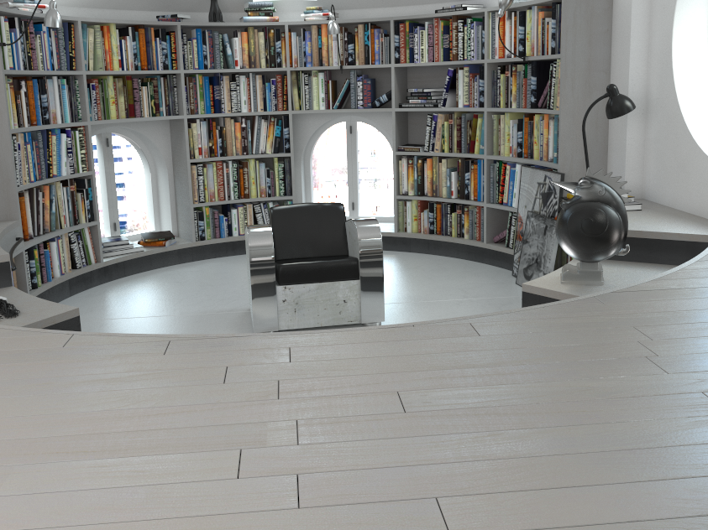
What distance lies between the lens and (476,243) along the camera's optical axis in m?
6.23

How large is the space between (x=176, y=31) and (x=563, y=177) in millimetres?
3375

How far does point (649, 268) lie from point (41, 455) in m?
3.13

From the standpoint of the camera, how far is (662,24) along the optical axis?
14.9 feet

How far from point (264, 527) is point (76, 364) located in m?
1.11

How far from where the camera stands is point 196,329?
4741 mm

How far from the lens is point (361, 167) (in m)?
31.2

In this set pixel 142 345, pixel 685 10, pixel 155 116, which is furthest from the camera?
pixel 155 116

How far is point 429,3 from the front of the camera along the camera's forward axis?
6.41 metres

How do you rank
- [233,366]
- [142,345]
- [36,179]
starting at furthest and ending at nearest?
[36,179], [142,345], [233,366]

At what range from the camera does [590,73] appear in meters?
5.00

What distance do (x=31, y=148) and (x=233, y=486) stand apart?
420 centimetres

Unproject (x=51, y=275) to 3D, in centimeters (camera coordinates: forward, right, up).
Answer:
(538, -219, -7)

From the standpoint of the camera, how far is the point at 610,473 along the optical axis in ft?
5.20

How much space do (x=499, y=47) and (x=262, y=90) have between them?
7.02 feet

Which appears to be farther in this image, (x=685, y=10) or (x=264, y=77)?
(x=264, y=77)

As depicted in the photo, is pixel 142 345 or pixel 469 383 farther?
pixel 142 345

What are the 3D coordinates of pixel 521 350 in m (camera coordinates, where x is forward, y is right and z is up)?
(2.29, 0.51, -0.26)

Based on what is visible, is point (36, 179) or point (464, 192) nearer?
point (36, 179)

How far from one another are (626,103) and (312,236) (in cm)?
215

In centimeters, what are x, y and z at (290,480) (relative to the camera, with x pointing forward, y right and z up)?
(159, -13, -45)

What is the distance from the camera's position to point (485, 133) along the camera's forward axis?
5.93 m

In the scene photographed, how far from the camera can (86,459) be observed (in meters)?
1.71
